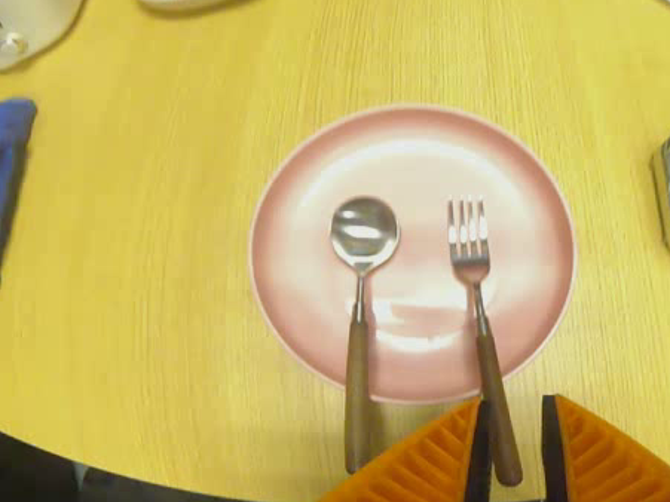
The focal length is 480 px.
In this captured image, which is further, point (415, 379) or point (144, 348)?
point (144, 348)

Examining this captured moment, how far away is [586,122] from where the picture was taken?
0.319 metres

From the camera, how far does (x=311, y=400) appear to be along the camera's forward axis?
11.40 inches

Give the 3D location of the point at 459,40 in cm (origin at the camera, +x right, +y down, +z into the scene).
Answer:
(9.3, -20.1, 35.5)

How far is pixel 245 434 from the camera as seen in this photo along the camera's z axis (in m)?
0.288

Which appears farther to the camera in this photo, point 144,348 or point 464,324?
point 144,348

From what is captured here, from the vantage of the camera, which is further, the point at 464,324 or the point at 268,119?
the point at 268,119

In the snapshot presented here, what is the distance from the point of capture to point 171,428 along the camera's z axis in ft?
0.970

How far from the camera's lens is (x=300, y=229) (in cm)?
31.2

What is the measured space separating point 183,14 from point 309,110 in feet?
0.659

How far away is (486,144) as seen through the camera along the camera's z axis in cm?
30.1

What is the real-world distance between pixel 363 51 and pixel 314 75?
4.7 cm

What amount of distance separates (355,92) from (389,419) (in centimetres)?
26.5

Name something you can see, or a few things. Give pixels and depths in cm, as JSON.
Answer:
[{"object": "plate", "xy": [532, 173], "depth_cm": 29.0}]

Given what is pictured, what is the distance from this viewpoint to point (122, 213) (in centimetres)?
34.4

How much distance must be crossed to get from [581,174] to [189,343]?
1.019 ft

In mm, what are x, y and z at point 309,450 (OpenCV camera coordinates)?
(-28, 142, 280)

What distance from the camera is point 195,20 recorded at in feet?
1.284
